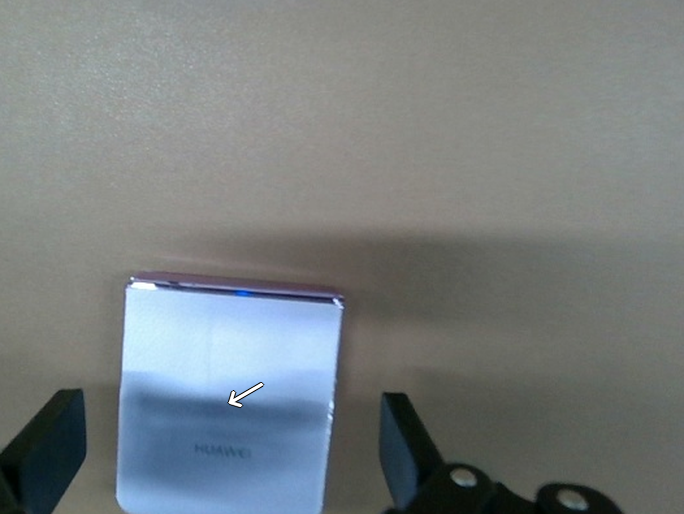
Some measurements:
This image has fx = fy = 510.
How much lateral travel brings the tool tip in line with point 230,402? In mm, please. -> left 3 millimeters
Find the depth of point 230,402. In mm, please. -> approximately 175 millimeters
